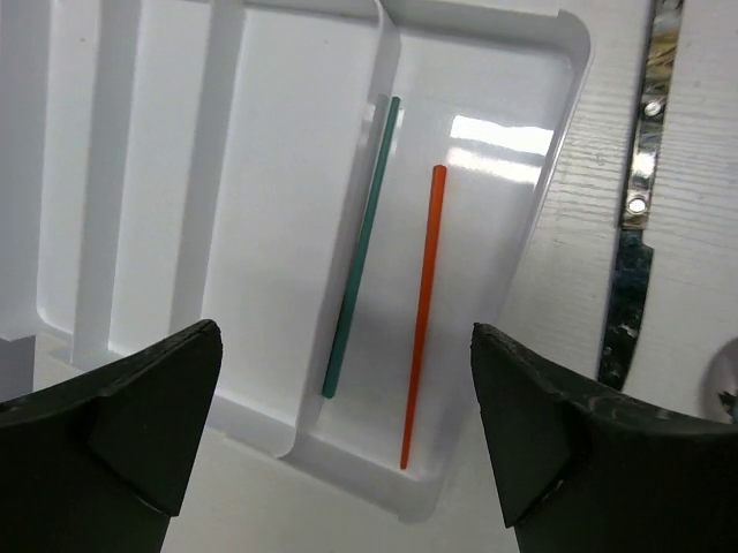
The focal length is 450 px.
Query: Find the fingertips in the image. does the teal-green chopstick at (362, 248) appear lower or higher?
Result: higher
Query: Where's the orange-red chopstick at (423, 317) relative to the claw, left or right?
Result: right
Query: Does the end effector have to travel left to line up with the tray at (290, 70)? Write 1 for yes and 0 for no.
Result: 1
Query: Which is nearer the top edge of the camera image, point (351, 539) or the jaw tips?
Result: the jaw tips
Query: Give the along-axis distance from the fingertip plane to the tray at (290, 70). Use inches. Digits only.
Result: 7.4
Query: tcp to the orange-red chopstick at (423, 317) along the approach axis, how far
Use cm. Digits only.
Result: 7.3
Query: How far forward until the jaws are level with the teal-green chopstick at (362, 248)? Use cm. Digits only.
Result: 10.8
